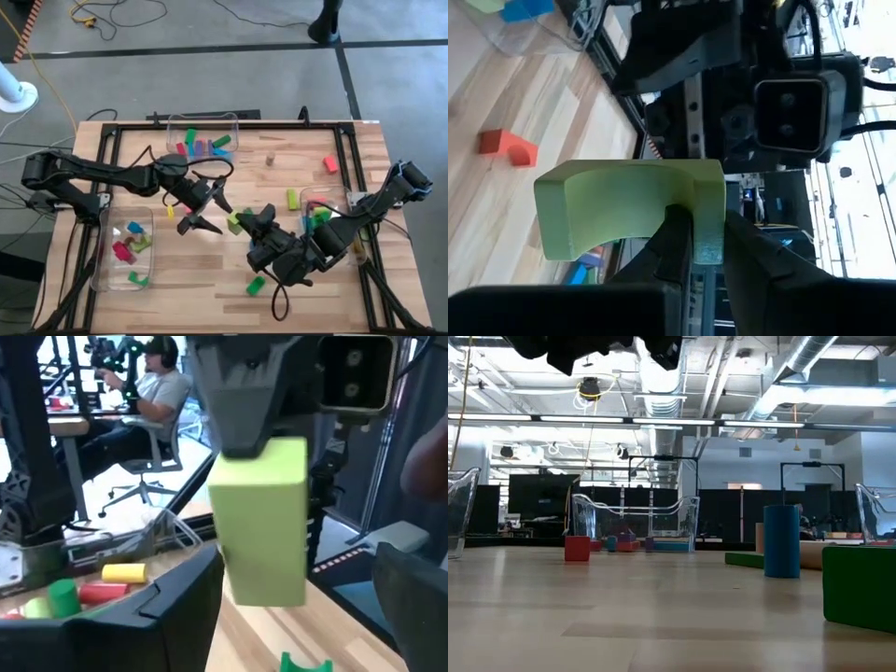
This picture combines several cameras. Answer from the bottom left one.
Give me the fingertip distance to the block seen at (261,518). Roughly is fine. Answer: 1 in
